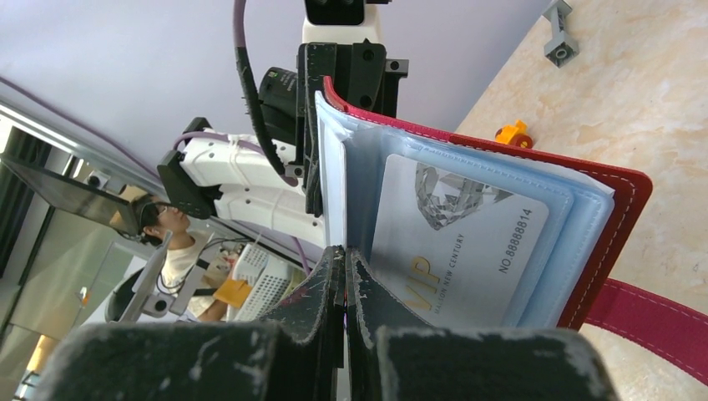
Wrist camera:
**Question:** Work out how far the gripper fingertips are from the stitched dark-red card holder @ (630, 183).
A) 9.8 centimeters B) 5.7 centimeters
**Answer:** A

